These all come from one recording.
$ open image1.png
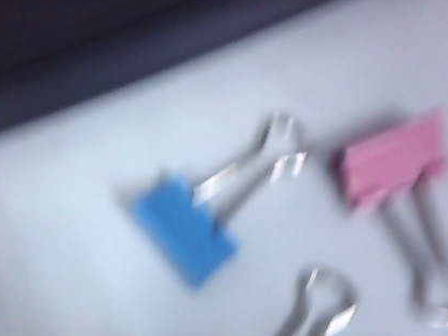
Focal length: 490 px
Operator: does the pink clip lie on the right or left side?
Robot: right
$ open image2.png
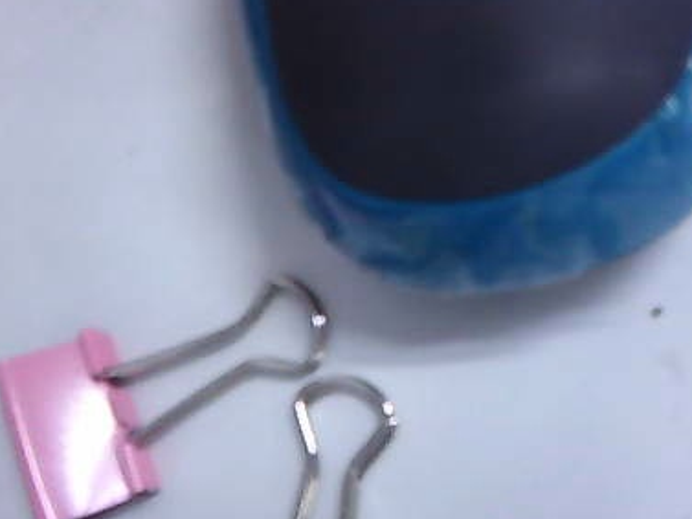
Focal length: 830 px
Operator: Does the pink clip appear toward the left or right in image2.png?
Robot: left
